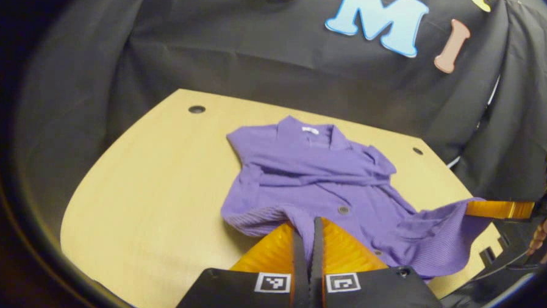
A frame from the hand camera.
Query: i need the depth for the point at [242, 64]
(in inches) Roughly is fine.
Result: roughly 28 inches
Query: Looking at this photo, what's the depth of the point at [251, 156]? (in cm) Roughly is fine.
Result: roughly 42 centimetres
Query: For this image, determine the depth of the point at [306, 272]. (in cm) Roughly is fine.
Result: roughly 8 centimetres
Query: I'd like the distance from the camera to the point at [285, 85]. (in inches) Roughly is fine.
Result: roughly 30 inches
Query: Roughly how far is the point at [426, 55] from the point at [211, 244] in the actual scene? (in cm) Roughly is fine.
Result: roughly 106 centimetres
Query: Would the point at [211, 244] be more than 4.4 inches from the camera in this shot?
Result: yes
